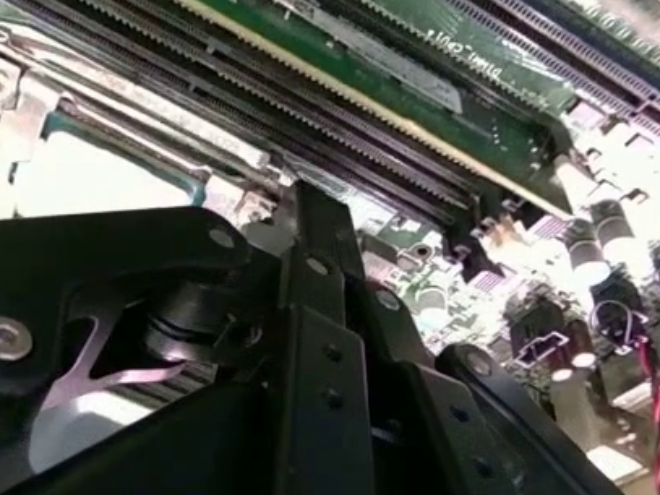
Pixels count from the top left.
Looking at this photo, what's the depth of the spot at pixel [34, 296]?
Its depth is about 3.1 in.
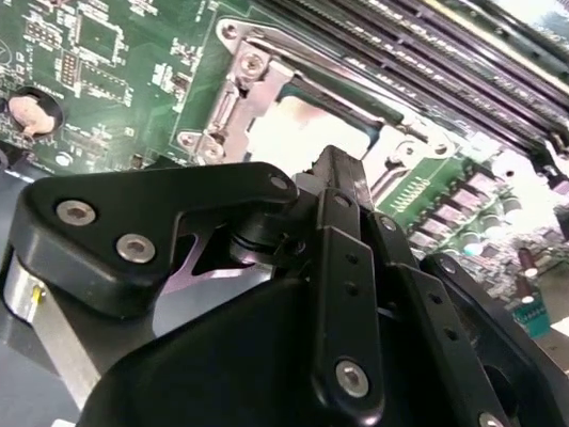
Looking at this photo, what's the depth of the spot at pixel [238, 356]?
Its depth is about 2.7 in.
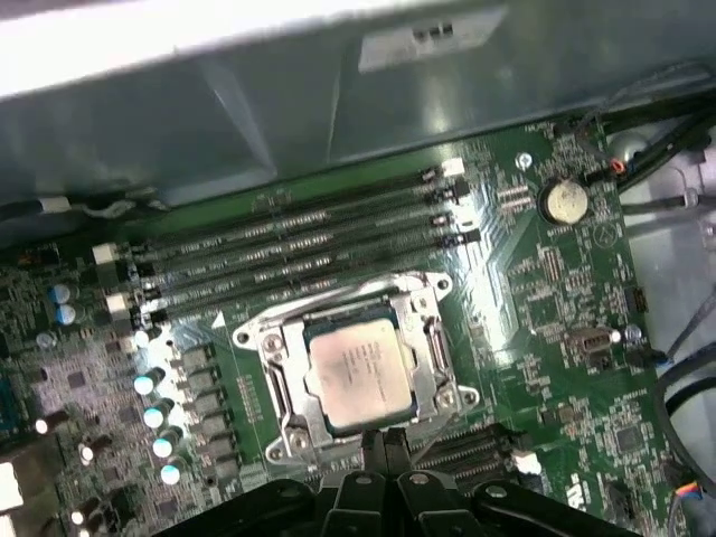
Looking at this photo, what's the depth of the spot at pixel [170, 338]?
Its depth is about 7.8 in.
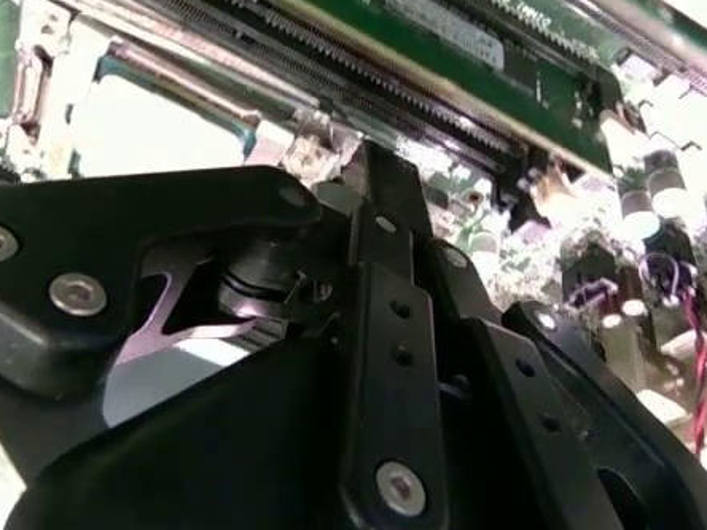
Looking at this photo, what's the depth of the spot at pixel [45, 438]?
Its depth is about 2.7 in.
